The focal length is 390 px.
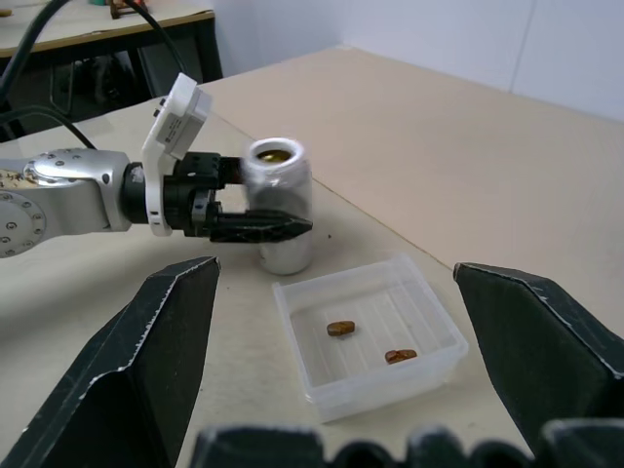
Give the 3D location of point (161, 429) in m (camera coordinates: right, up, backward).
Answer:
(-0.025, -0.034, -0.065)

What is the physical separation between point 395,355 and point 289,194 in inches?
5.50

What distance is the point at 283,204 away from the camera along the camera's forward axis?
11.81 inches

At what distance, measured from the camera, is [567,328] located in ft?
0.211

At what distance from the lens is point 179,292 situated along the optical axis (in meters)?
0.075

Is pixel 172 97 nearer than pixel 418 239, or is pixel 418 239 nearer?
pixel 172 97

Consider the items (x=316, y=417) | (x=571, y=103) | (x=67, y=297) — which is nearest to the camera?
(x=316, y=417)

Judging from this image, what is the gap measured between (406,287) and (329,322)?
70 mm

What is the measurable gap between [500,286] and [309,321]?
225 mm

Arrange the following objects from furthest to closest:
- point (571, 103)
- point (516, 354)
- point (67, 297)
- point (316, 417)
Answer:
point (571, 103) > point (67, 297) > point (316, 417) > point (516, 354)

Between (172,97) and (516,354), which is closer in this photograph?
(516,354)

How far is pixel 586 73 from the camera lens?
0.515 meters

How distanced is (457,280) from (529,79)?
0.613 metres

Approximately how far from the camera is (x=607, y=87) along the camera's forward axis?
505 millimetres

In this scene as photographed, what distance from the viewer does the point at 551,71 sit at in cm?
54.9

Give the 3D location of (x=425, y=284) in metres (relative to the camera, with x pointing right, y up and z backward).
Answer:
(0.091, -0.039, -0.294)

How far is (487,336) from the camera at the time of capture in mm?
88

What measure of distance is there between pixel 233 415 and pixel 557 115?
1.933 ft

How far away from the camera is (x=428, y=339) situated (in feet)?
0.898

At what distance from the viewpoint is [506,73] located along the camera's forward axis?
601 millimetres

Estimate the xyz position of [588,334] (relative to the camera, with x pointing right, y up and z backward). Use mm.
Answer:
(46, -17, -63)

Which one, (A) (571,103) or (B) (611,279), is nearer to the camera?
(B) (611,279)

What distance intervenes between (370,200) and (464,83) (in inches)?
16.17
